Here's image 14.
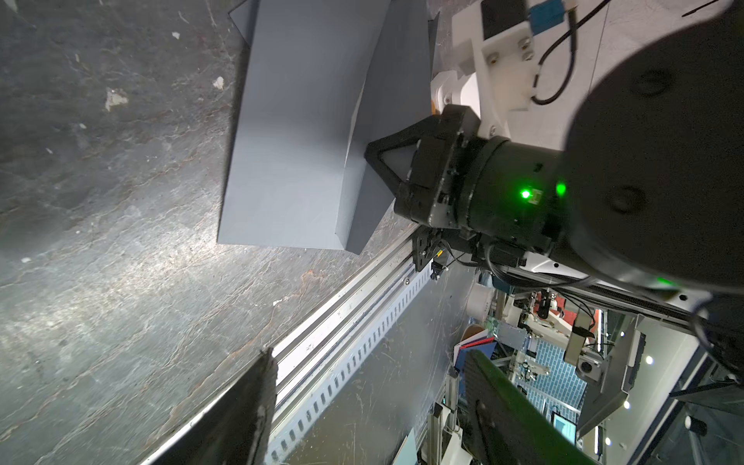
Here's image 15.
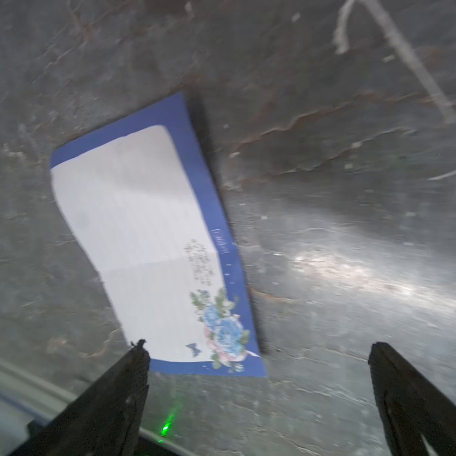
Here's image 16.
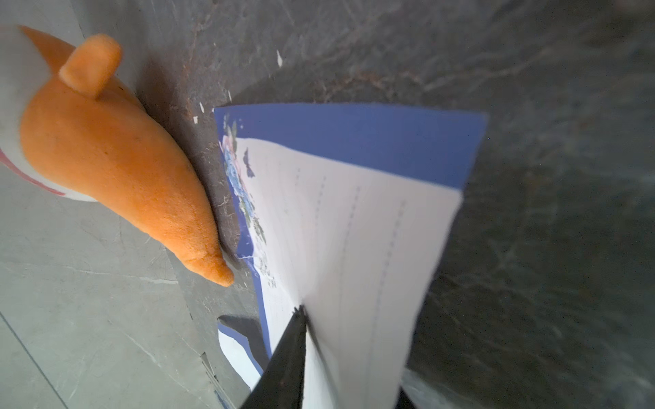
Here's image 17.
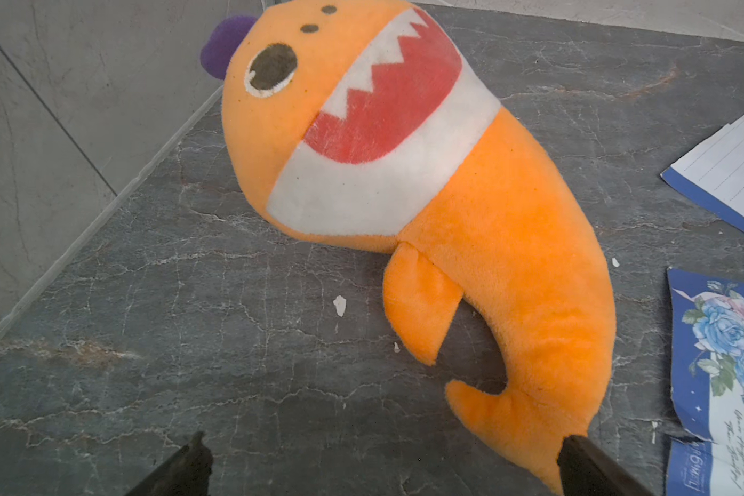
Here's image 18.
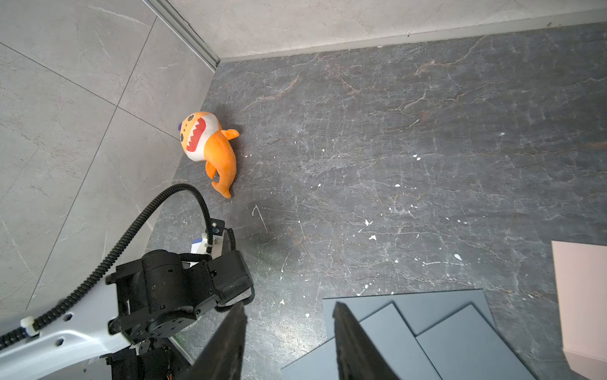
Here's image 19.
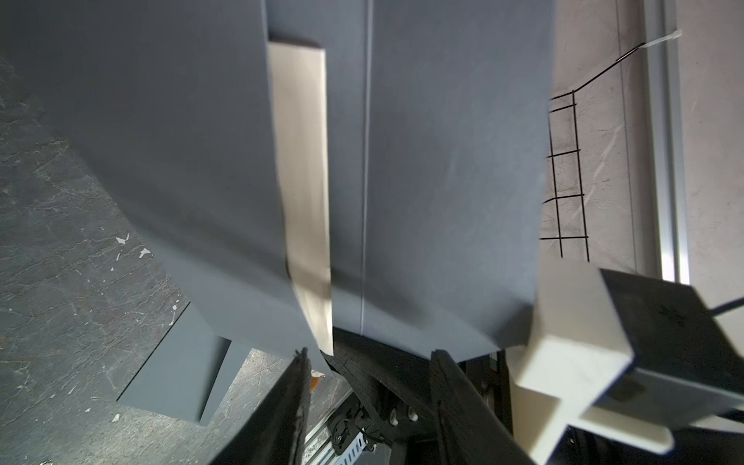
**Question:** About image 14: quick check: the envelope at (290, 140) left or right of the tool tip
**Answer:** left

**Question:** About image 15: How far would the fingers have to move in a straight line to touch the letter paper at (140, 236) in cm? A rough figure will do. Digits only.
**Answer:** 12

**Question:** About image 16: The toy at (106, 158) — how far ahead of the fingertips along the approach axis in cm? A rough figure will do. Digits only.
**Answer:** 6

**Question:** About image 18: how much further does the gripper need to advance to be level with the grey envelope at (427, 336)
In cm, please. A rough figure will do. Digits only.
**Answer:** 11

